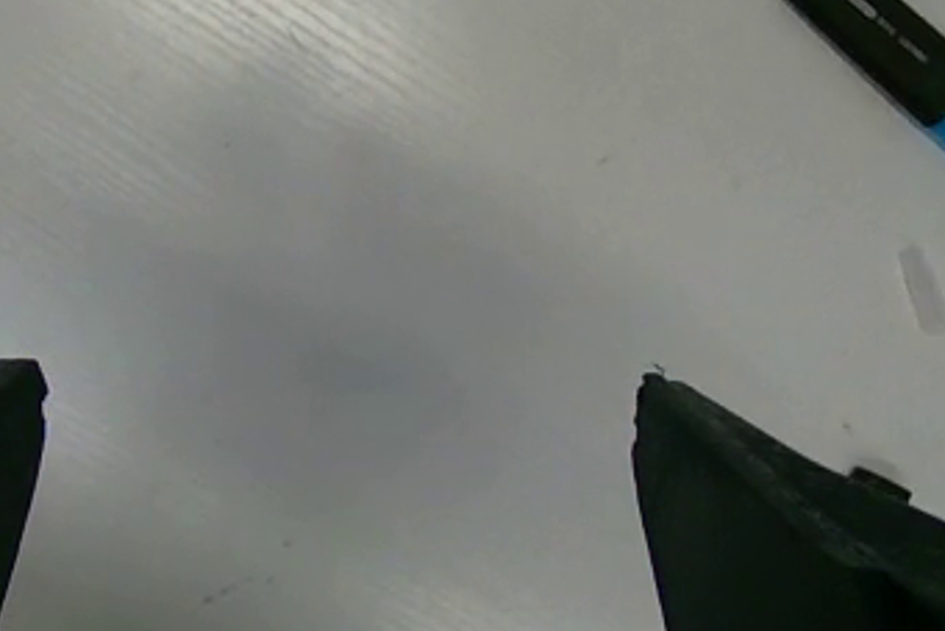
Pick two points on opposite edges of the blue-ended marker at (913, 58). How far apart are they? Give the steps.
Actual size: about 2.6 cm
Edge pixels: (884, 90), (937, 32)
Apparent size = sqrt((937 - 884)^2 + (90 - 32)^2) = 79 px
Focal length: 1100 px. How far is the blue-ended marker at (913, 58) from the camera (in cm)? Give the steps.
Distance from the camera = focal length * actual size / apparent size = 1100 * 2.6 / 79 = 36.2 cm
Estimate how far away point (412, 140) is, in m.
0.384
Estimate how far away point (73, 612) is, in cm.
40.6
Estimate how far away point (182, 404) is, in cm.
39.4
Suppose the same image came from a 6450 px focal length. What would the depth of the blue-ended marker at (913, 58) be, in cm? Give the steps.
Distance from the camera = focal length * actual size / apparent size = 6450 * 2.6 / 79 = 212.3 cm
